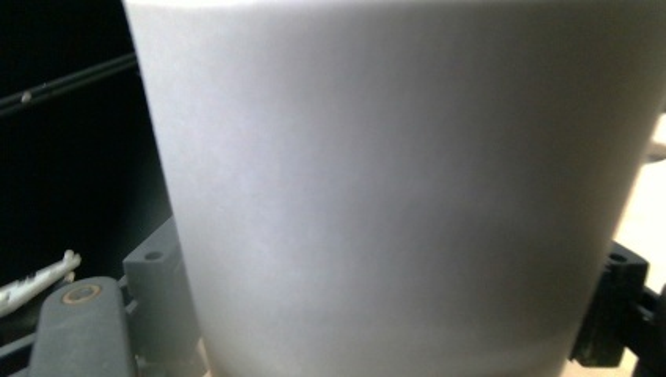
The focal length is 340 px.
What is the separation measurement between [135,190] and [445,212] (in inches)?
54.25

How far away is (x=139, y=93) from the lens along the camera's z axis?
1.21 m

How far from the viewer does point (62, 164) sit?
1.07m

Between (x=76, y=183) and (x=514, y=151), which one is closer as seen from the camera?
(x=514, y=151)

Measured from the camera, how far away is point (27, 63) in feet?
3.17

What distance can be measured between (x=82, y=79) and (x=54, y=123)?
16.1cm

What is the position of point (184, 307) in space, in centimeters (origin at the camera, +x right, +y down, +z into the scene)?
(-3.1, 2.5, 7.2)

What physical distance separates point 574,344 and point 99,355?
8.8 cm

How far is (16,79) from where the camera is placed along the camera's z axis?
95.4cm

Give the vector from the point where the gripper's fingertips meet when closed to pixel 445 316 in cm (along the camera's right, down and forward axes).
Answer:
(0.9, 1.2, -5.9)

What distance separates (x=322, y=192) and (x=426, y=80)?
1.9 centimetres

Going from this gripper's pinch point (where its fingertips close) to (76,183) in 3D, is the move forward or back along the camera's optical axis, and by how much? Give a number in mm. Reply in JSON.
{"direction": "forward", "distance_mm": 987}

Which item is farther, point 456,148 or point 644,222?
point 644,222

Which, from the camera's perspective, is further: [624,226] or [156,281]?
[624,226]

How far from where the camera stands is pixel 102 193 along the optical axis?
1.15 metres

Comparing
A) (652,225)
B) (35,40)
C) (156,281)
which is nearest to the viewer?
(156,281)

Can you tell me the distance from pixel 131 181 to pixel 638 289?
1.38 meters

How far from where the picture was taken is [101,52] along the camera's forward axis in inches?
43.22

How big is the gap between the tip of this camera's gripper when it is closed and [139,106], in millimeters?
1338

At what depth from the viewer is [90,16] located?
106.3 cm

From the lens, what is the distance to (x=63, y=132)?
106.5cm

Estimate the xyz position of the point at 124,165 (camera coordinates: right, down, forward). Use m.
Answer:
(-0.727, -0.084, 1.192)

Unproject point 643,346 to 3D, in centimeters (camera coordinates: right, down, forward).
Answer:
(5.8, 2.9, 6.4)

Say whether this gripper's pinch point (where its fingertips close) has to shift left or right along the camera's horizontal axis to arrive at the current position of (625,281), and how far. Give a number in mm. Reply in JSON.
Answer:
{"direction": "right", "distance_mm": 47}

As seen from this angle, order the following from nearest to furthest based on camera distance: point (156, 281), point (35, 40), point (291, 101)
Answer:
point (291, 101) → point (156, 281) → point (35, 40)

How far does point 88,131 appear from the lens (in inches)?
43.70

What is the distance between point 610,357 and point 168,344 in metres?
0.09
